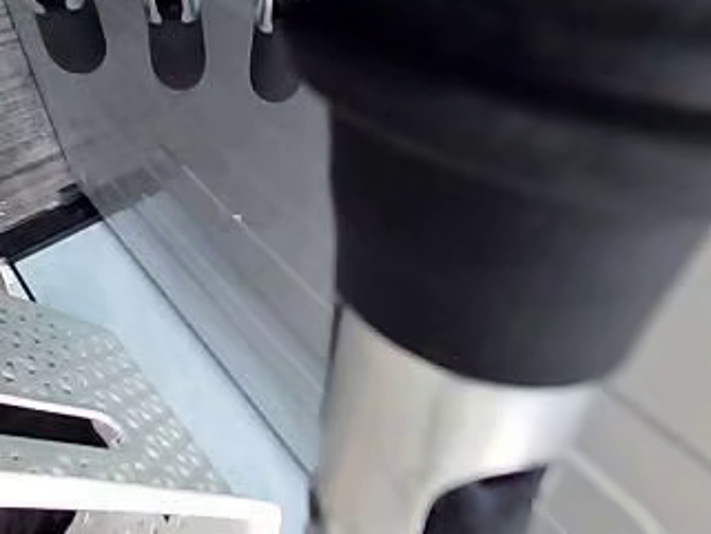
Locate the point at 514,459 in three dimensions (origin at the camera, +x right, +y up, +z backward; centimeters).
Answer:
(1.7, -2.1, -7.8)

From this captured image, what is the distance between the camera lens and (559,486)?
26.0cm

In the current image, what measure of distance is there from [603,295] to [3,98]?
2.285ft

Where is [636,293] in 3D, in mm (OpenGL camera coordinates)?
(26, -2, -68)

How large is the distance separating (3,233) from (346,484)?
2.478ft

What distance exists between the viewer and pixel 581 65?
5.1 cm

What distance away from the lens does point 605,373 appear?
0.245 feet

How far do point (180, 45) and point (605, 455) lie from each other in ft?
0.592

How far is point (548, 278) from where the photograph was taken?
0.210 ft

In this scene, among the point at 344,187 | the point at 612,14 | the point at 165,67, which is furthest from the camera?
the point at 165,67

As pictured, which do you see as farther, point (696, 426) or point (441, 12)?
point (696, 426)

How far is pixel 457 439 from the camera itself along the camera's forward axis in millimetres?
76

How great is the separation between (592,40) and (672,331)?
147mm

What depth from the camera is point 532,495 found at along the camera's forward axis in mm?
84

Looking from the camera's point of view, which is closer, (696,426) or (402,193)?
(402,193)

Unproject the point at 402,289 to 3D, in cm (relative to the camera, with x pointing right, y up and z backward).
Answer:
(0.4, -0.2, -7.0)

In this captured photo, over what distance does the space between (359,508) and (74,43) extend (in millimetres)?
122

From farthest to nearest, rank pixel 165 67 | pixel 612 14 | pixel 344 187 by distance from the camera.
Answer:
pixel 165 67 > pixel 344 187 > pixel 612 14

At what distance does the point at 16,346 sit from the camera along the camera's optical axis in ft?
0.969

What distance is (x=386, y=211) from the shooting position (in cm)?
6.6

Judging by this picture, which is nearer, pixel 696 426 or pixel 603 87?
pixel 603 87

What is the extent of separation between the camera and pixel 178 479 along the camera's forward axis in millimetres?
292
